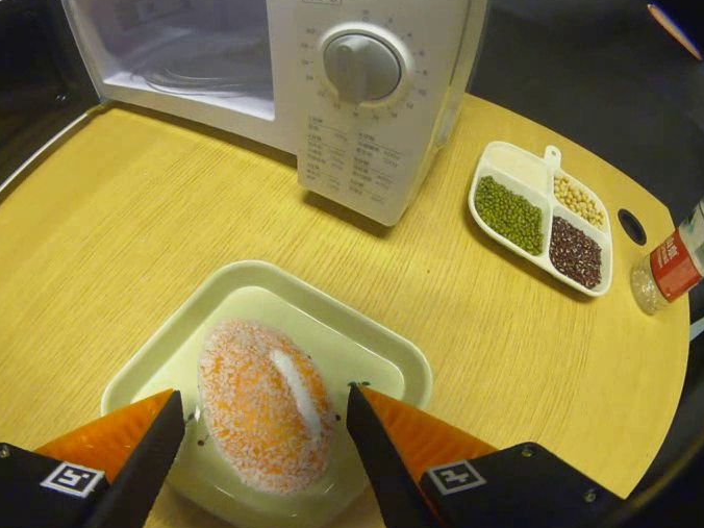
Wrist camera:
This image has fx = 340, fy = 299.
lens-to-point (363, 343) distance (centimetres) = 19
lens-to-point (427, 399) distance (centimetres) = 17
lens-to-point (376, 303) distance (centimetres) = 20
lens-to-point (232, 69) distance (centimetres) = 25
